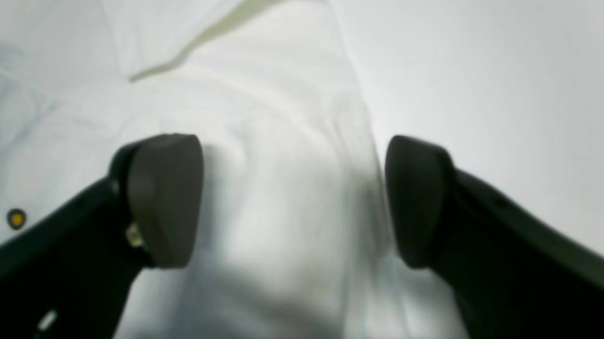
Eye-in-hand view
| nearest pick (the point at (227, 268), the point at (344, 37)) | the point at (227, 268) |
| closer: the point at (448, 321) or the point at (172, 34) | the point at (448, 321) |
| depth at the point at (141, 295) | 12.3 cm |
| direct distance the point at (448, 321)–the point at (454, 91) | 8.8 cm |
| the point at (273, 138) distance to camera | 11.7 cm |
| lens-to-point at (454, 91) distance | 12.7 cm |
